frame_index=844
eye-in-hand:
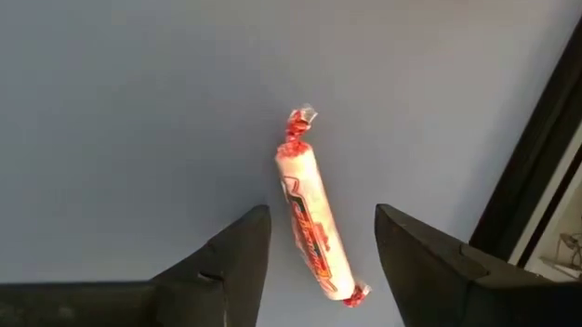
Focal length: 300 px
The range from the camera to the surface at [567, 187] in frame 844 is 4.7 inches.
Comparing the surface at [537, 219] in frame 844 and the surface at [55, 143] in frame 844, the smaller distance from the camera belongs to the surface at [55, 143] in frame 844.
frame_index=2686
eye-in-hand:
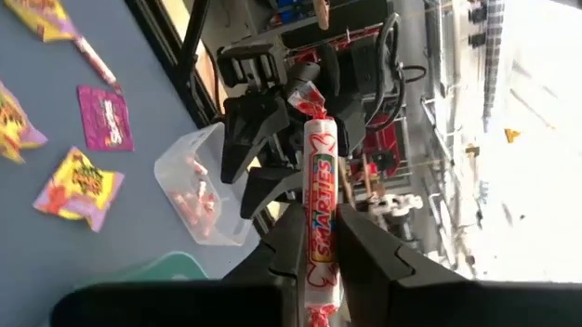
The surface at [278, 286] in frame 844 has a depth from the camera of 4.5 inches.
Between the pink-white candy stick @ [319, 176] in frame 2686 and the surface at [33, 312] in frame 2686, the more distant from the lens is the surface at [33, 312] in frame 2686.
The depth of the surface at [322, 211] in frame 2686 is 3.9 inches.
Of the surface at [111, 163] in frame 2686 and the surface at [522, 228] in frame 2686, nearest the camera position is the surface at [111, 163] in frame 2686.
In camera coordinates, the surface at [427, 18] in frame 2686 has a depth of 160.0 inches.
